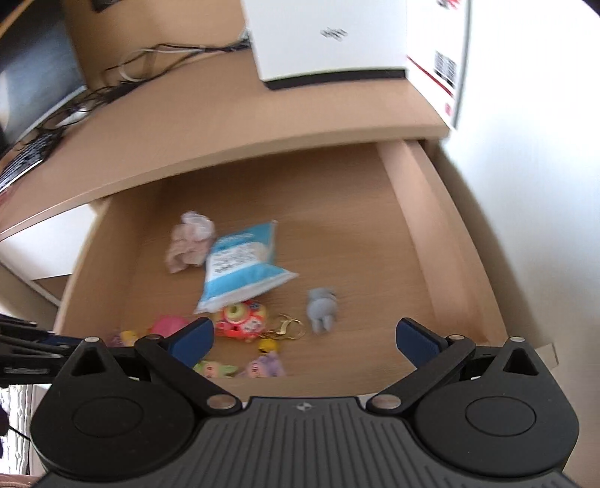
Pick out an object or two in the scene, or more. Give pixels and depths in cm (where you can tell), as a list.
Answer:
- keyboard [23, 161]
- pink plush [169, 325]
- monitor [34, 75]
- open wooden drawer [424, 225]
- crumpled pale cloth [189, 240]: 40.2 cm
- grey plush [321, 306]: 33.1 cm

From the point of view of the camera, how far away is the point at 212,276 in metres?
0.341

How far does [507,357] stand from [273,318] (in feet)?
1.028

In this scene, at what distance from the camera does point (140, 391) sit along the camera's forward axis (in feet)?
0.179

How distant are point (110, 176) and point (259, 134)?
0.790 feet

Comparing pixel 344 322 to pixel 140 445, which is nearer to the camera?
pixel 140 445

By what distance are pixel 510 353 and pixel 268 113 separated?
378mm

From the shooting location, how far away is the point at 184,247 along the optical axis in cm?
40.1

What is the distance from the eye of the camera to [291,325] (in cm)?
35.2

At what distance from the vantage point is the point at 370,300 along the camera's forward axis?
35.4 centimetres

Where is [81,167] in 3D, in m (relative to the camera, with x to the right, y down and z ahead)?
(-0.444, -0.182, 0.411)

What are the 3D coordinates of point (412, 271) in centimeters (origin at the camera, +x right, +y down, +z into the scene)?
(14.7, 1.8, 36.6)

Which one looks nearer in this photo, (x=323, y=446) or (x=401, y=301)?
(x=323, y=446)

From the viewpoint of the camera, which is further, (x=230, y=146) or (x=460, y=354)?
(x=230, y=146)

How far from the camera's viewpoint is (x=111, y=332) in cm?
34.6

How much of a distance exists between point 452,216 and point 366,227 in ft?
0.486

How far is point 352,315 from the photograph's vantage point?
0.348 m

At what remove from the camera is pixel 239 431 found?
0.158ft
